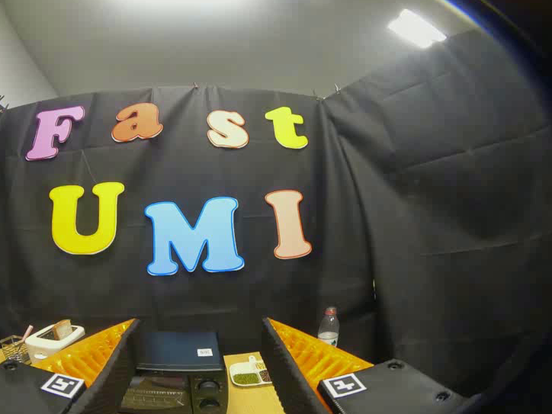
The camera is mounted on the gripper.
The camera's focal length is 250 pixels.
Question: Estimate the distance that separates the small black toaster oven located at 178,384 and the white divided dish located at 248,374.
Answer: 294 mm

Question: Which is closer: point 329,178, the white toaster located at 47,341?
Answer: The white toaster located at 47,341

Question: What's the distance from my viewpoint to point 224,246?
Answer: 873 mm

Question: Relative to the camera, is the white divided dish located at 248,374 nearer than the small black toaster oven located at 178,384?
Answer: No

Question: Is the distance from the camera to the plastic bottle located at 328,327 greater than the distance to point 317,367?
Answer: Yes

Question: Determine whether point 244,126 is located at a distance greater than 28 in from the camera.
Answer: Yes

